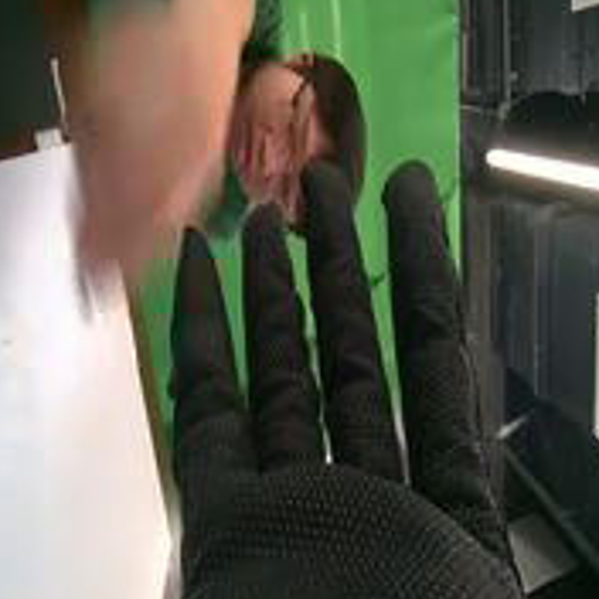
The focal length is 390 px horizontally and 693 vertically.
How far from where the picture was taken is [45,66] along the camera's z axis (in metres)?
0.32

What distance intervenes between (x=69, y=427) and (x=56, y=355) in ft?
0.10

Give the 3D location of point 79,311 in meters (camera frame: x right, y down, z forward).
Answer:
(-0.178, 0.006, 0.322)

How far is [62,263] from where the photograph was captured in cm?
30.3

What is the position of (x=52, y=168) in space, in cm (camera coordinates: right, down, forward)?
(-19.1, -5.7, 30.8)

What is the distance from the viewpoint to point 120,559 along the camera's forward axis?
34.0cm

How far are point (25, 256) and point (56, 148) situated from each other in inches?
3.17

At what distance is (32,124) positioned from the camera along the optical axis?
0.29 m

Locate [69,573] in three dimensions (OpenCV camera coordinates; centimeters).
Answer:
(-15.3, 10.3, 26.1)

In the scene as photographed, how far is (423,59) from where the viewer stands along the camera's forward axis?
1185 millimetres

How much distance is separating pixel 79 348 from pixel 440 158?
1.16 m

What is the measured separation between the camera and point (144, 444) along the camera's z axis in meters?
0.43

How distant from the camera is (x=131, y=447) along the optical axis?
0.39 m

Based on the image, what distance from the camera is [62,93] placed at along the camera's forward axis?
34.3cm

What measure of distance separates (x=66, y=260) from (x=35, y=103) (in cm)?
6.7

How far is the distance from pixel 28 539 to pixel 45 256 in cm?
11.3

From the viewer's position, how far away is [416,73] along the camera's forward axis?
118.5cm

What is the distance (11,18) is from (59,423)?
16.3 centimetres
